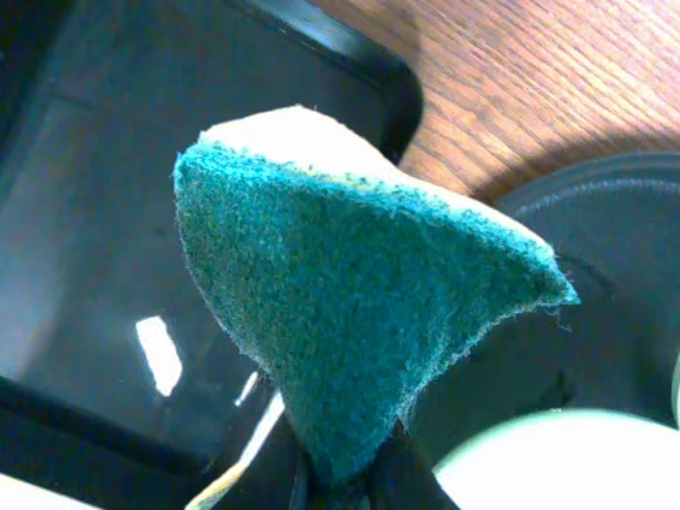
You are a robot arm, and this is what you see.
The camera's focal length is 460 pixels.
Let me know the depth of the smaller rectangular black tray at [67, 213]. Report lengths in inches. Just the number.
10
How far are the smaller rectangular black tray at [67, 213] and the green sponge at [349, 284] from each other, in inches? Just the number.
9
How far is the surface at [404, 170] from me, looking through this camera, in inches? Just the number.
10
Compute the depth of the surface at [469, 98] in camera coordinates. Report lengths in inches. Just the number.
10
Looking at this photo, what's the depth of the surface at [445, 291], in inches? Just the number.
3
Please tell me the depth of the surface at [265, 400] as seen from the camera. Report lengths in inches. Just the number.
11
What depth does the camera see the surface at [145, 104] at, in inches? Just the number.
10
